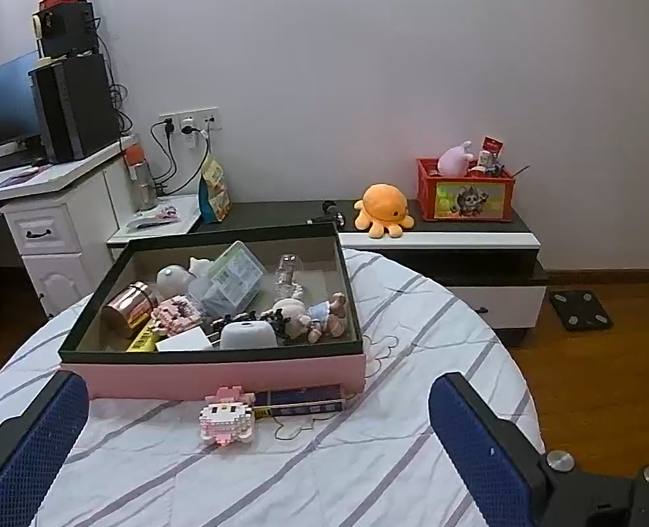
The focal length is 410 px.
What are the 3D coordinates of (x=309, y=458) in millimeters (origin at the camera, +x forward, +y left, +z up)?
(287, 7, -149)

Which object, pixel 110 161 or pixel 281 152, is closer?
pixel 110 161

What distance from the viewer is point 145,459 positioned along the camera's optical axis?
278 millimetres

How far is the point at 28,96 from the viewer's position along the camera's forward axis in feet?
3.978

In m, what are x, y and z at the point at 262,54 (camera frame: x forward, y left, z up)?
(1.304, 0.198, 0.743)

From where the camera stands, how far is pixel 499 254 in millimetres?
1260

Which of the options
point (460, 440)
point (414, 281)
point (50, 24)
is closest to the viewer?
point (460, 440)

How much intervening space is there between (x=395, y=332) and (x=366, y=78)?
117.1cm

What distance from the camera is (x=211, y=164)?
1.401 meters

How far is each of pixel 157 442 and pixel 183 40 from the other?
4.680ft

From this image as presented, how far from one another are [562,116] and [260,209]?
1262mm

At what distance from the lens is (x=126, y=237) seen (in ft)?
4.240

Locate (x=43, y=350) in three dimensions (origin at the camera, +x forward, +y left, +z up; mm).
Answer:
(385, 321, -105)

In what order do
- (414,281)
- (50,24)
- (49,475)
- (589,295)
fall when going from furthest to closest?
1. (589,295)
2. (50,24)
3. (414,281)
4. (49,475)

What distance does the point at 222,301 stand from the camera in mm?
408

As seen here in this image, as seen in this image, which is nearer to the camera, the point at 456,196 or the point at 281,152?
the point at 456,196

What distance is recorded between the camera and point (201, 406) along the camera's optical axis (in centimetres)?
33.3

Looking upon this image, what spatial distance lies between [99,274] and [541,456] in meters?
1.423

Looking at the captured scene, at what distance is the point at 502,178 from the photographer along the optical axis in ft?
4.145

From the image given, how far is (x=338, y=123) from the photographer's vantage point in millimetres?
1421

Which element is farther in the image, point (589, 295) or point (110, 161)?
point (589, 295)

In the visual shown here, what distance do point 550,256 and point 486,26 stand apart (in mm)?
986

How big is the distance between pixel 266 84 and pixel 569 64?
1.182 metres
